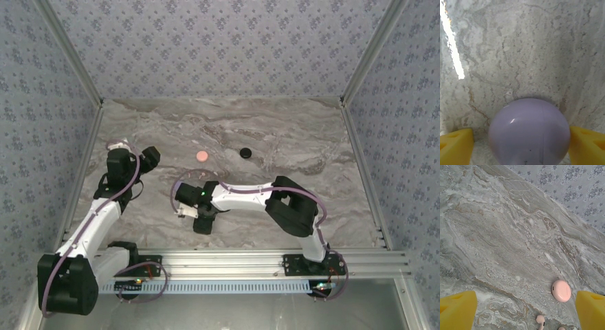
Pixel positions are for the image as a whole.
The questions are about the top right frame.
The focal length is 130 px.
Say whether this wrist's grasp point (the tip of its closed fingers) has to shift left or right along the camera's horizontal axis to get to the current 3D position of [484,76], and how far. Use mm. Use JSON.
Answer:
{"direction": "left", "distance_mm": 20}

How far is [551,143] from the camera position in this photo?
0.07 m

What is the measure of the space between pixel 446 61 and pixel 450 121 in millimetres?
40

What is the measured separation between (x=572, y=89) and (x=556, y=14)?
0.150 ft

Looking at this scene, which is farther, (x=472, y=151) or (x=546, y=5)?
(x=472, y=151)

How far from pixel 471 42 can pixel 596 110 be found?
9.2 cm

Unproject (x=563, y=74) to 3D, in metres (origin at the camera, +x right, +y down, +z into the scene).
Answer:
(0.025, -0.005, 0.084)

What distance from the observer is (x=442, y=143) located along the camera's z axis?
0.07 m

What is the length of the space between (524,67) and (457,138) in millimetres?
56

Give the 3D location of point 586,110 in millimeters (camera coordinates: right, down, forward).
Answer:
(44, 19, 93)

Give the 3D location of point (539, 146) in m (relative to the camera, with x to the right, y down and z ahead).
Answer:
(0.009, 0.035, 0.073)

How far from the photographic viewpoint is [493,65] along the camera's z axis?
7.8 centimetres

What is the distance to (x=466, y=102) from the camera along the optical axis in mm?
84

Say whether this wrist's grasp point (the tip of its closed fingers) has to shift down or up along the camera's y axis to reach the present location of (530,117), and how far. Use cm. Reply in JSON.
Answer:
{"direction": "up", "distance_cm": 1.7}

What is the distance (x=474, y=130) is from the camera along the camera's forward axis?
0.298 feet

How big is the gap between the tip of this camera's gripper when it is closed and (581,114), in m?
0.04

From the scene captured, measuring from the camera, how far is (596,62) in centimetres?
8.3

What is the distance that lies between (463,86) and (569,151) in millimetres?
80

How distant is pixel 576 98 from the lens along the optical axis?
0.293 ft

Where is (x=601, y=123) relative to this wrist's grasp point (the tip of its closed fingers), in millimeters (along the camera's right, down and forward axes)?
(59, -6, 4)

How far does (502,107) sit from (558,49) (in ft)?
0.16

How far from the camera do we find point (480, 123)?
0.09 metres

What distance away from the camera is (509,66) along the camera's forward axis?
79mm
